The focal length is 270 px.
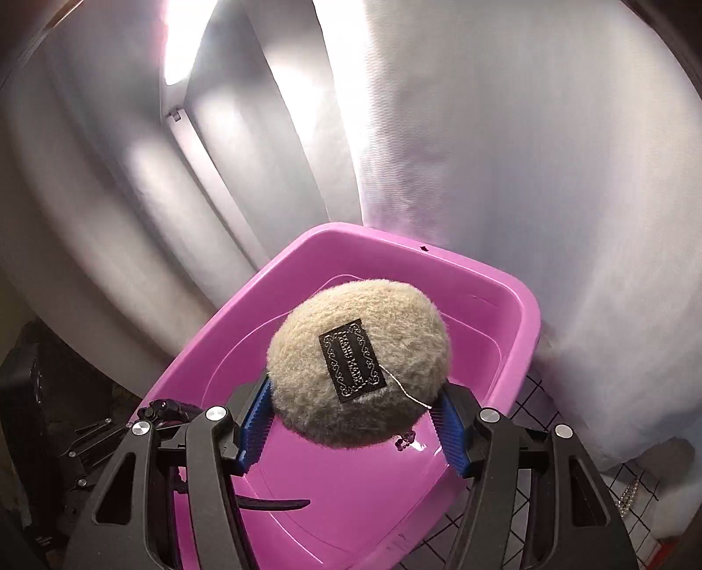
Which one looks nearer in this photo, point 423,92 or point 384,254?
point 423,92

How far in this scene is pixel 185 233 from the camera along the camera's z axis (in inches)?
12.97

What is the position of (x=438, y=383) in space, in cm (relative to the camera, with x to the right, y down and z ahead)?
(3.1, 3.0, 9.1)

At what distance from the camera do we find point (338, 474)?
0.28 m

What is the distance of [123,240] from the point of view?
0.31 meters

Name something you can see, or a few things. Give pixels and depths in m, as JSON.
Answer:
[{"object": "black-gridded white cloth", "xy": [549, 404], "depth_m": 0.256}, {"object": "round beige plush pompom", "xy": [364, 351], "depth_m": 0.089}]

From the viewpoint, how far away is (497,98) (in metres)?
0.12

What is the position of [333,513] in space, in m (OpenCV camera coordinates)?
(-0.024, 0.261, 0.252)

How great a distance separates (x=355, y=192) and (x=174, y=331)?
0.39 metres

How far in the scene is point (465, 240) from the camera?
0.21 m

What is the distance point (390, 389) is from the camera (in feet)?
0.28

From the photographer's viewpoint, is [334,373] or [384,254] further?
[384,254]

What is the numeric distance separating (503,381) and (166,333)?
1.606ft

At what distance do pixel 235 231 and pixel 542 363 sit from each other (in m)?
0.48

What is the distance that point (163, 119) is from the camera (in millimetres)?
234

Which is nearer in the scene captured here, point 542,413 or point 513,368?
point 513,368

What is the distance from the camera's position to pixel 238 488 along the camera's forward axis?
0.29 m

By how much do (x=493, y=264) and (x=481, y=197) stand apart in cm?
8.7
